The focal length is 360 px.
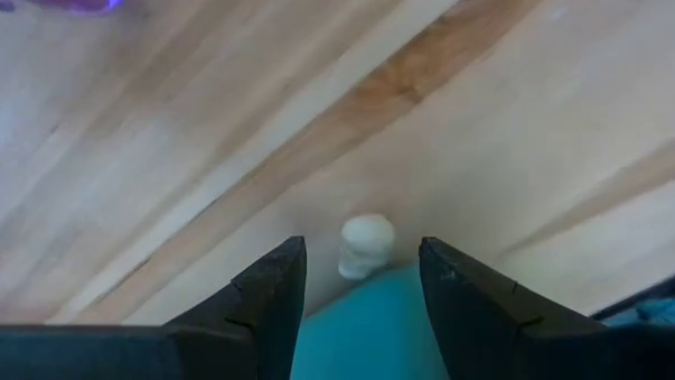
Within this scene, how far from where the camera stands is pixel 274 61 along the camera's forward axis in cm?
7.5

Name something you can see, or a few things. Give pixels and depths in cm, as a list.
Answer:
- tiny skull [366,246]: 12.3 cm

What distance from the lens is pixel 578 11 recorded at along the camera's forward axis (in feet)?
0.270

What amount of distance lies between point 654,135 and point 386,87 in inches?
3.89

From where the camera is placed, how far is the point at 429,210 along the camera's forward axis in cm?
11.9

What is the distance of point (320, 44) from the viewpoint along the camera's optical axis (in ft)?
0.244

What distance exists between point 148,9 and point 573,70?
9.9cm

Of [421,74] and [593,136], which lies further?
[593,136]

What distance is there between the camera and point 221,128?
0.269 feet

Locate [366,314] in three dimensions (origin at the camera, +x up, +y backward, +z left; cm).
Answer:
(-4.2, -12.3, -1.0)

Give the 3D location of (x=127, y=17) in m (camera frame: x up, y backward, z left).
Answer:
(0.031, -0.063, 0.037)

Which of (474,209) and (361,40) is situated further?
(474,209)

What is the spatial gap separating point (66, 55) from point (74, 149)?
2.1 cm

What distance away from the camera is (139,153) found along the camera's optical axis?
0.082 m

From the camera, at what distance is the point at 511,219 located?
0.134 m

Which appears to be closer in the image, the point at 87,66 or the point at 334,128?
the point at 87,66

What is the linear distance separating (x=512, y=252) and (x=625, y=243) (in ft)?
0.209

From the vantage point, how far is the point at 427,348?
10.5cm
